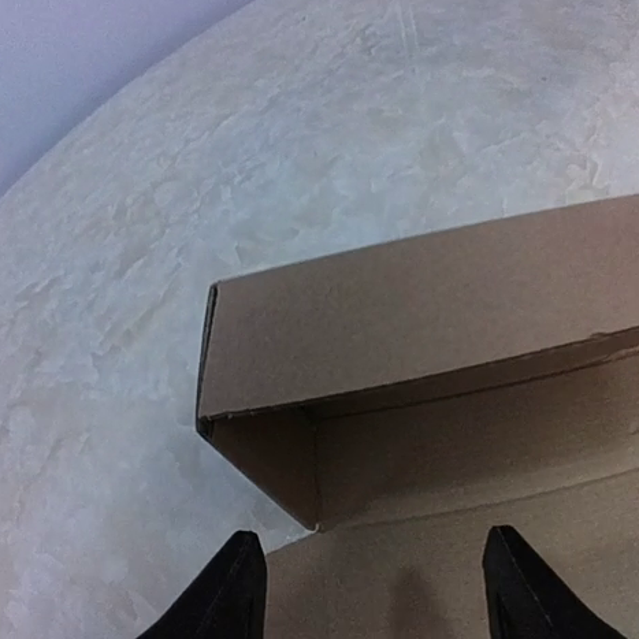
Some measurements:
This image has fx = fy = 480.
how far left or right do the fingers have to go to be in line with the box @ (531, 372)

right: 6.9 centimeters

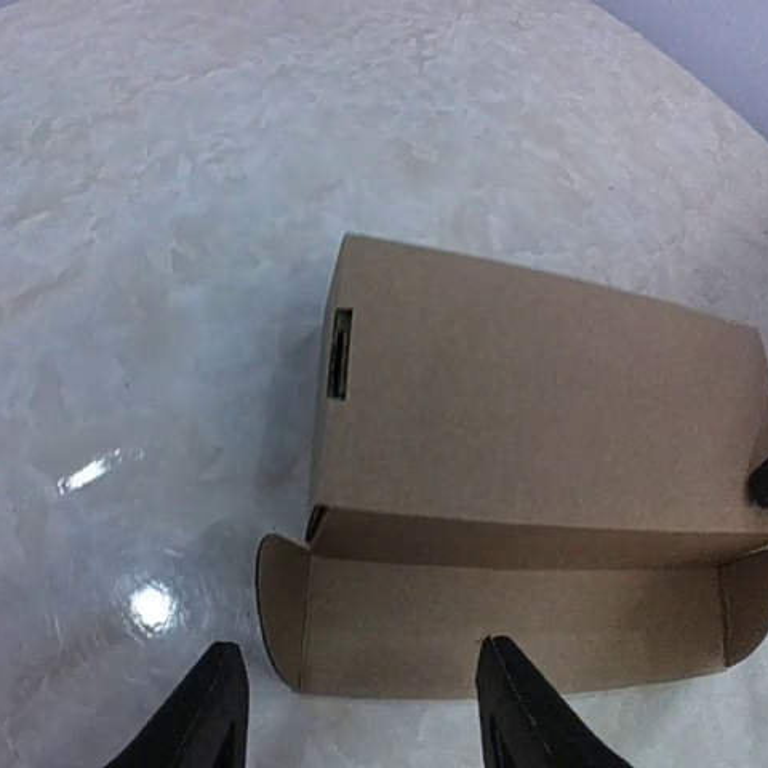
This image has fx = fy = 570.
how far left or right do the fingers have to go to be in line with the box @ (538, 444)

right: 5.3 centimeters

